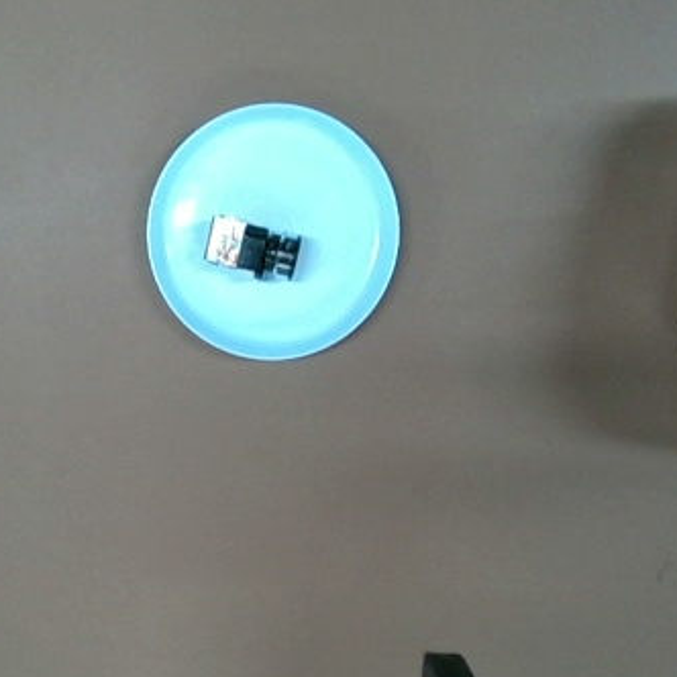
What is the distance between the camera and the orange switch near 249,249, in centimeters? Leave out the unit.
57.0

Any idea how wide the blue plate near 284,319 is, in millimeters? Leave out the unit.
187

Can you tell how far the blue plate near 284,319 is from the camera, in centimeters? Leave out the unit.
60.4

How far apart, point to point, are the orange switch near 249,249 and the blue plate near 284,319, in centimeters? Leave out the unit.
6.4

